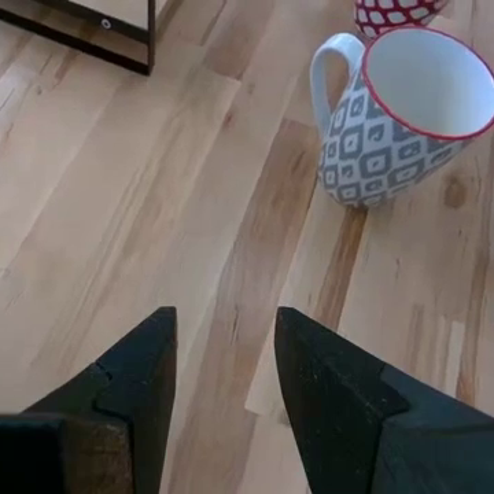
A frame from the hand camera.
The vertical component of the handle located at <343, 43>'s offset from the gripper axis, in the wrist image, is 8.3 cm up.
The vertical component of the red-rimmed mug located at <419, 103>'s offset from the gripper axis, in the wrist image, is 4.7 cm up.
Looking down the gripper's axis, the fingertips are behind the red-rimmed mug located at <419, 103> by 21.7 cm.
In the pointing direction, the distance still to close between the jaws and the handle located at <343, 43> is 20.9 cm.
The sideways correction needed to align the end effector with the handle located at <343, 43> is 8.4 cm to the right.
